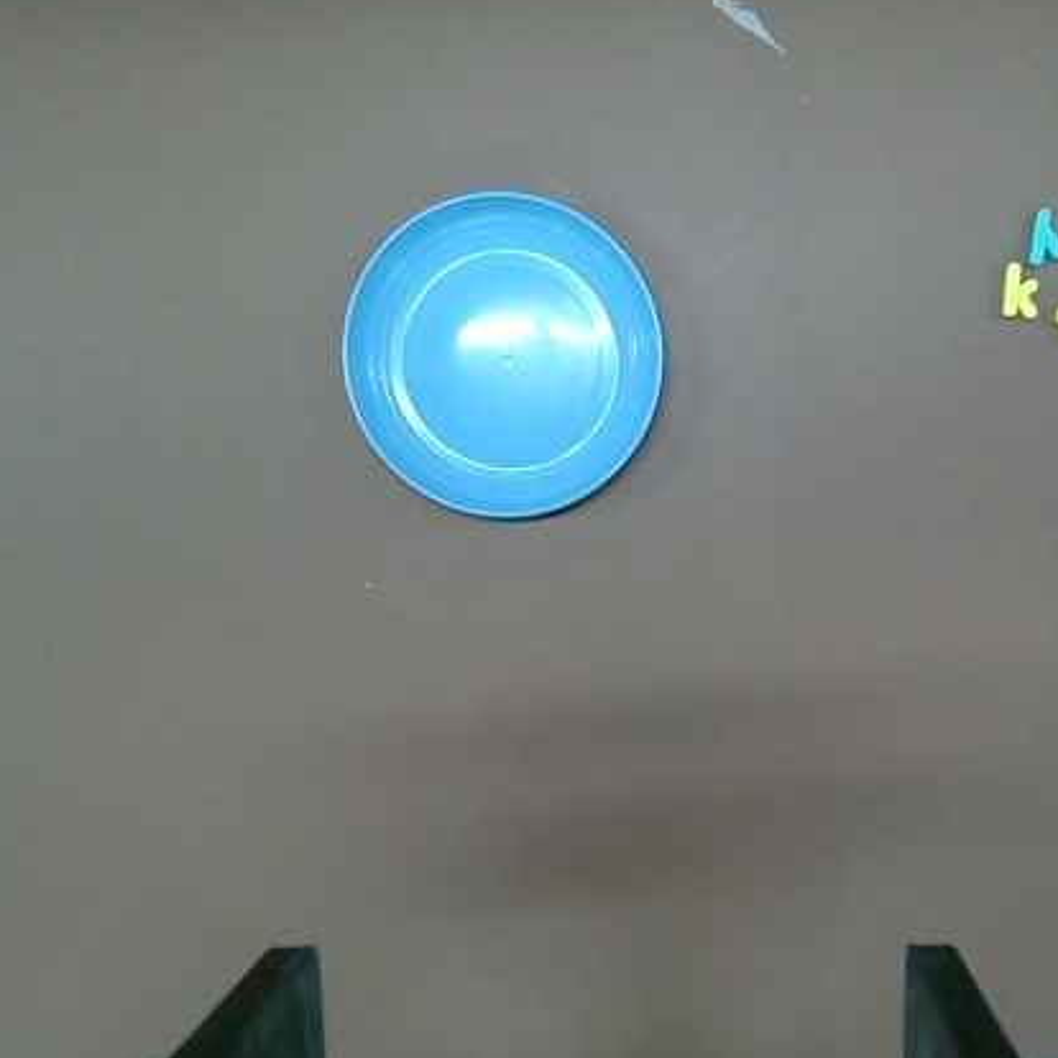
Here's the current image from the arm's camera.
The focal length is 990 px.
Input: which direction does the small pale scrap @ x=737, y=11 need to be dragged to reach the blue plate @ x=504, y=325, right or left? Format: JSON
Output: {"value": "left"}
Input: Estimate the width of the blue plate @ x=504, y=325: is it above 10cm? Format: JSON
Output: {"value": true}
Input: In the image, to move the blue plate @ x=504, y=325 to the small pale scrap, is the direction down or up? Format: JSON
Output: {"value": "up"}
